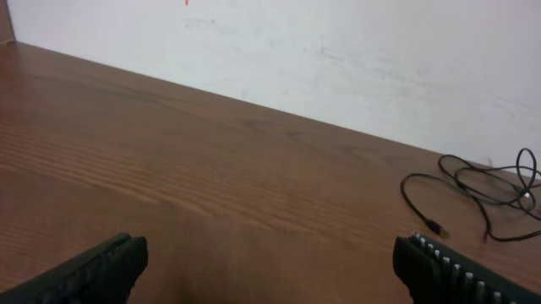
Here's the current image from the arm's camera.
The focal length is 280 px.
[request] From where the camera sits, does the point at (485, 284) lie nearer than the point at (401, 101)?
[reply] Yes.
[request] Report the depth value at the point at (401, 199). In centimetres, please. No need to be exact.
[reply] Estimated at 45 cm.
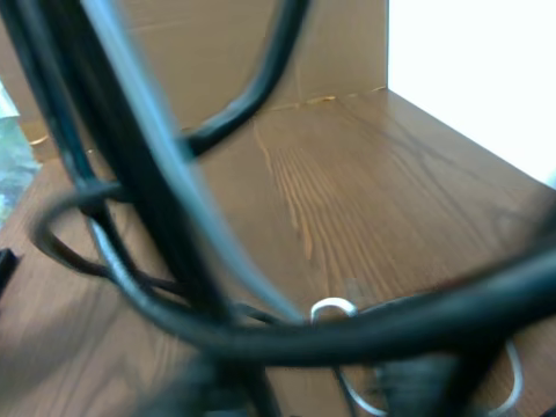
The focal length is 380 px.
[request] From where the camera sits, does the point at (394, 293) lie nearer than the point at (239, 232)?
[reply] Yes.
[request] Report the depth value at the point at (492, 43). In centimetres, please. No need to be exact.
[reply] Estimated at 53 cm.
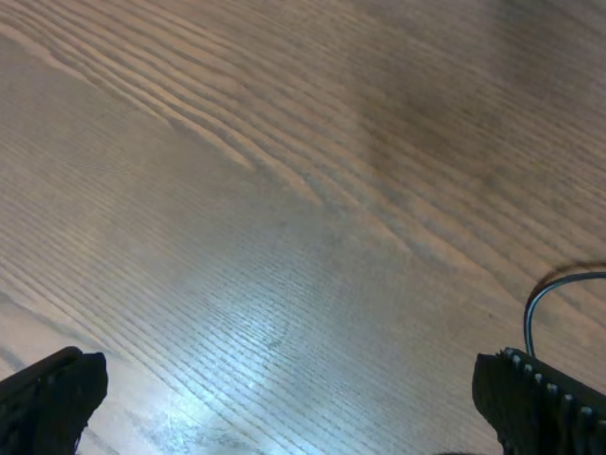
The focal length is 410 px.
[request] From where the camera sits, does the point at (195, 273) lie nearer than the point at (514, 383)?
[reply] No.
[request] Report the depth value at the point at (38, 81). In centimetres, please. No need to be exact.
[reply] Estimated at 34 cm.
